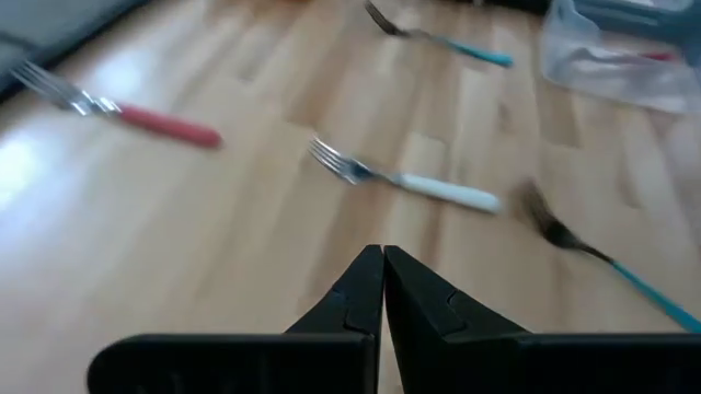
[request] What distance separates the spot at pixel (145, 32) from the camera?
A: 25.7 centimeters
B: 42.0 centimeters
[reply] B
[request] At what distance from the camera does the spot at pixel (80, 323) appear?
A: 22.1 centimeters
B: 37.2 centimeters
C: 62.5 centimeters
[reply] A
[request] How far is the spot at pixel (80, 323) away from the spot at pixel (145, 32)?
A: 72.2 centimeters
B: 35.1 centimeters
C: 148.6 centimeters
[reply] B
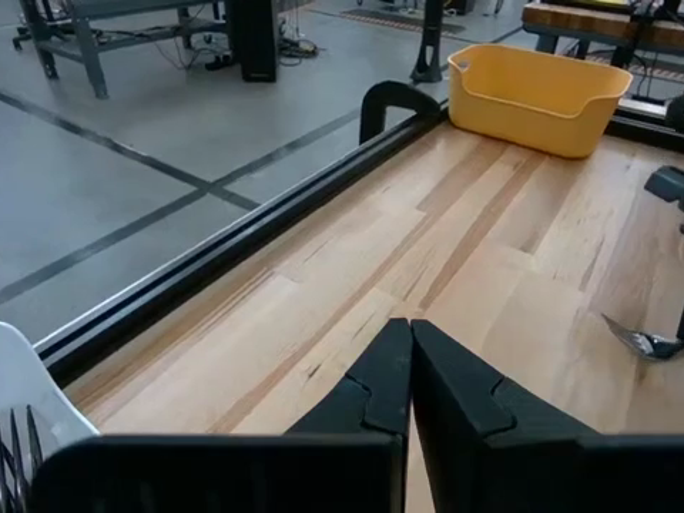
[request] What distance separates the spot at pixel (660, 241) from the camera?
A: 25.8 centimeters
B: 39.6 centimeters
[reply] B
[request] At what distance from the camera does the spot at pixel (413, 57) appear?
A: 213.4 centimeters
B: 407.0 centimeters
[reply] B
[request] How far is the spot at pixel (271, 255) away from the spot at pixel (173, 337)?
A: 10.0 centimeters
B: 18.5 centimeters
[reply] A
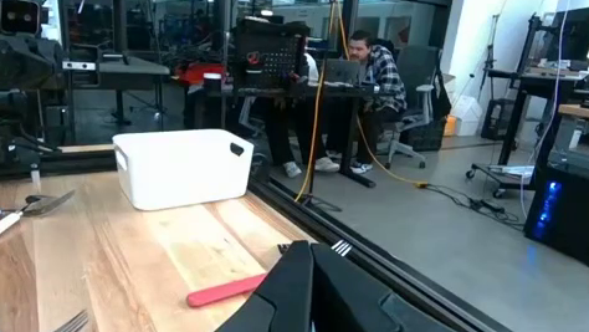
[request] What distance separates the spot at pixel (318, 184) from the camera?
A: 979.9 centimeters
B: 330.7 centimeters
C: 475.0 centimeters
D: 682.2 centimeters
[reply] B
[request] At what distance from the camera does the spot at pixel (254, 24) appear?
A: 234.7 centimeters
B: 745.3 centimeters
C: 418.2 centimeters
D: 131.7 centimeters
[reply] A
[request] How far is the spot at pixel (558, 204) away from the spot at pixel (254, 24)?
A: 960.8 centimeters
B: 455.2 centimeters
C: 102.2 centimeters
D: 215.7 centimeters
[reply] D
